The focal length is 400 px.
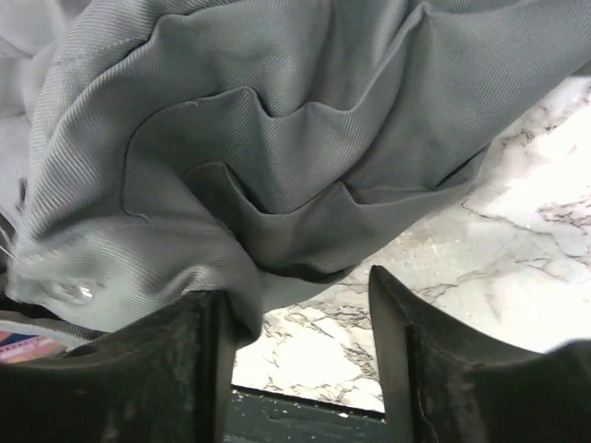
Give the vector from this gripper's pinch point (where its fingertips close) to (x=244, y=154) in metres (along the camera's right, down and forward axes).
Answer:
(-0.023, -0.046, 0.008)

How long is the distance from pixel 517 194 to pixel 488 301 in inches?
2.07

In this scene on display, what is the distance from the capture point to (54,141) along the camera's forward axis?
0.119 metres

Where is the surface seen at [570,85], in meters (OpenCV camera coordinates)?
(0.104, -0.052, 0.145)

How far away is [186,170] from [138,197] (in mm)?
26

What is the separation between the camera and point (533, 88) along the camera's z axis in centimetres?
12.7

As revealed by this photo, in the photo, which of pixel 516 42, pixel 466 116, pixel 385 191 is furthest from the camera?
pixel 385 191

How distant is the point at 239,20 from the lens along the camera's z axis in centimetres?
13.6

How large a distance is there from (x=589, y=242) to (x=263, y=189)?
0.440 ft

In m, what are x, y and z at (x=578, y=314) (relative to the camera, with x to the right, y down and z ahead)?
(0.121, 0.040, 0.163)

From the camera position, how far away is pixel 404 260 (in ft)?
0.656

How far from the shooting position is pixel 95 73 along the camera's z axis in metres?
0.125

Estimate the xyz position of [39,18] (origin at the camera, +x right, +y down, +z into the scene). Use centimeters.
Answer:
(-17.4, -13.8, 28.1)

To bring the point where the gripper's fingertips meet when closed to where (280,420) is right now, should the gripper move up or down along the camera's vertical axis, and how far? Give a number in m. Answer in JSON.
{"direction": "down", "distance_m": 0.121}

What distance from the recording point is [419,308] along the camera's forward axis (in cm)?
9.8

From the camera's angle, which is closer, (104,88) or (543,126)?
(104,88)

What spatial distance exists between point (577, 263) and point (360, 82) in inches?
4.59

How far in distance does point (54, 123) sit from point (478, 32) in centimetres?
13.6

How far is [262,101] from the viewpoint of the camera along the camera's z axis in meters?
0.151

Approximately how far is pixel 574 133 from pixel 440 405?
13.5cm

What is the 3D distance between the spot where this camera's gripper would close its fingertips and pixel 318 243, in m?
0.034

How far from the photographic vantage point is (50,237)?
12.9 cm

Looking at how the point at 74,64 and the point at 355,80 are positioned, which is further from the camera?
the point at 355,80

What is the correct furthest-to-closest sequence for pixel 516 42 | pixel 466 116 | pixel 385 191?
pixel 385 191 > pixel 466 116 > pixel 516 42

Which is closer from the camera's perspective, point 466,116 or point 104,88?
point 104,88

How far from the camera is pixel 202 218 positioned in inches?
5.49

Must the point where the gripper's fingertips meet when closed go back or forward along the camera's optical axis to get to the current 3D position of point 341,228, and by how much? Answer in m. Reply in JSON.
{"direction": "forward", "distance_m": 0.026}
